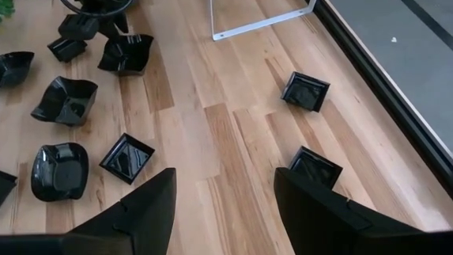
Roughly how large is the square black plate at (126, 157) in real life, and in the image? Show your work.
Real span ≈ 6.0 cm
Edge pixels: (115, 174), (139, 141)
Apparent span = √((139 − 115)² + (174 − 141)²) = 41 px
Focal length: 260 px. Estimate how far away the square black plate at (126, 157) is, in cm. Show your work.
Distance from the camera = focal length × real span ÷ apparent span = 260 × 6.0 ÷ 41 = 38.0 cm
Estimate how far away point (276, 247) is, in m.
0.325
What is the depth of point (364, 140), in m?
0.382
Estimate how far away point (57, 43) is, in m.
0.511
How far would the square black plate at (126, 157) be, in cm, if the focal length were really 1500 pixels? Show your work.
Distance from the camera = focal length × real span ÷ apparent span = 1500 × 6.0 ÷ 41 = 219.5 cm
